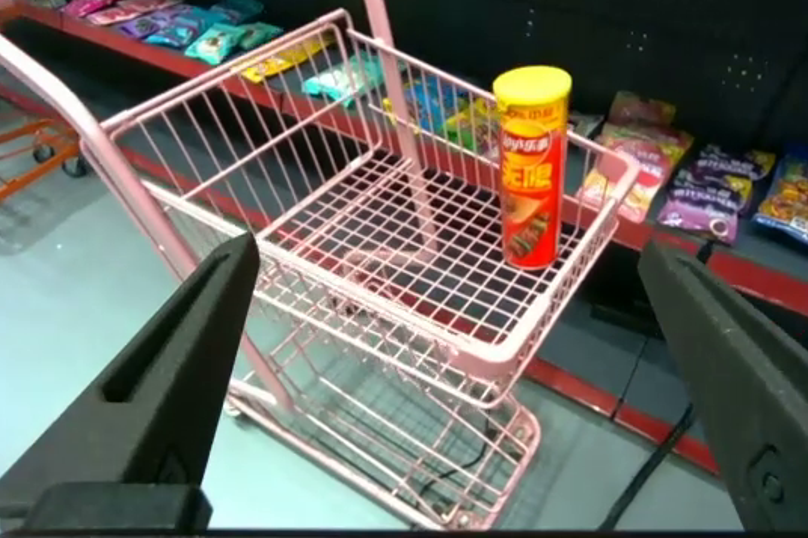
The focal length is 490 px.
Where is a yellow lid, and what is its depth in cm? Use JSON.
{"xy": [534, 86], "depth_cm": 44.2}
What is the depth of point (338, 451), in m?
1.052
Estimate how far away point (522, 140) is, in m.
0.460
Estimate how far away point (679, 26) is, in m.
0.817
